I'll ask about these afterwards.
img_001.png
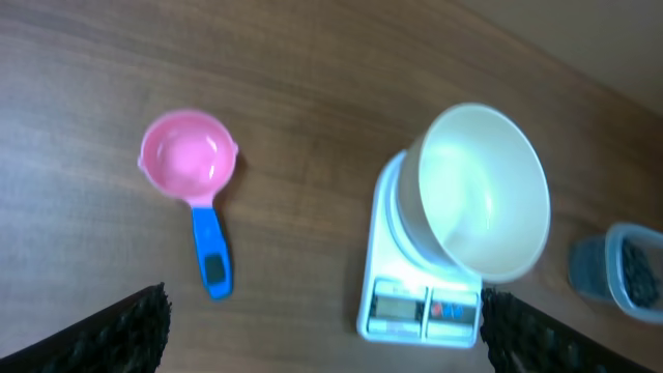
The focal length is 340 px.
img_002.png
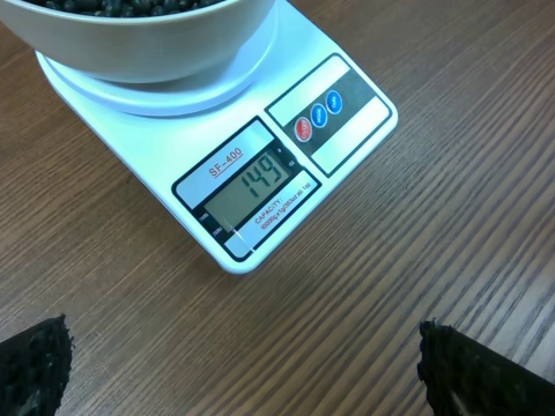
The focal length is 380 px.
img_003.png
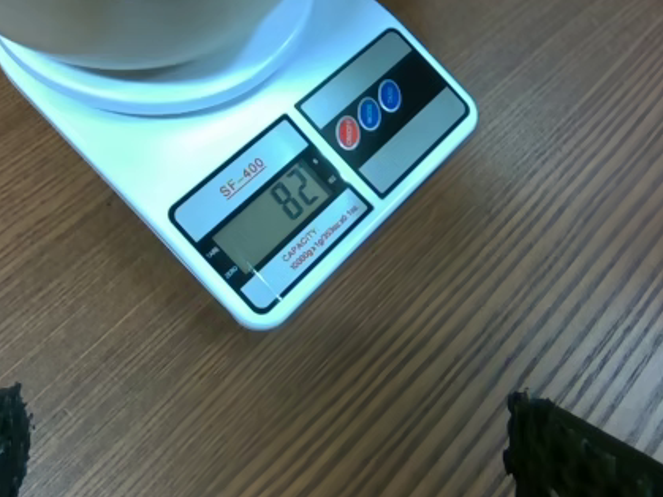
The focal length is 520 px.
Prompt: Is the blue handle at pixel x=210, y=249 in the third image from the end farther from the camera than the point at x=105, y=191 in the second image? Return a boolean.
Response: True

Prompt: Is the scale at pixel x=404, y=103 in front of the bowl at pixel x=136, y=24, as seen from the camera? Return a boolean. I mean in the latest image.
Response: False

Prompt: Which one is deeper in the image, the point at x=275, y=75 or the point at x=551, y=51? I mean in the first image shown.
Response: point at x=551, y=51

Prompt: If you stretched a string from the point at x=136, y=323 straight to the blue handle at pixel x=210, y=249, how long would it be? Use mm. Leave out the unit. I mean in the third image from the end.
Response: 217

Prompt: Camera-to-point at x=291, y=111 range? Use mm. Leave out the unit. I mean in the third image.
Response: 219

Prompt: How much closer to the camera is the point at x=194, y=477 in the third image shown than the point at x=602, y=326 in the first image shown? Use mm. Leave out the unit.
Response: 305

